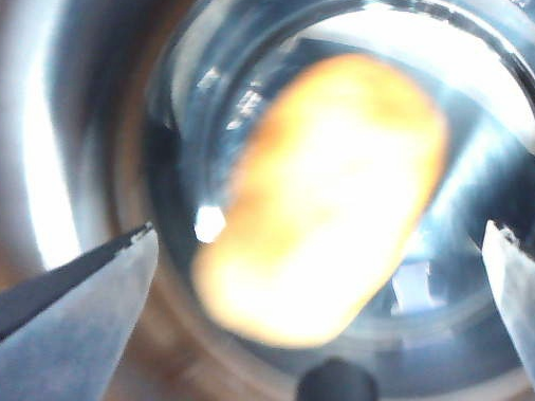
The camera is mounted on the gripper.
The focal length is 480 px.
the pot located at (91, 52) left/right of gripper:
left
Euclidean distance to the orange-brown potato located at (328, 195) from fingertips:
0.033 m
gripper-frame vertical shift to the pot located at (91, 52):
up by 0.044 m
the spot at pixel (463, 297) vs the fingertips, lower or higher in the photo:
lower
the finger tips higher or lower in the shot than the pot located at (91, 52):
lower
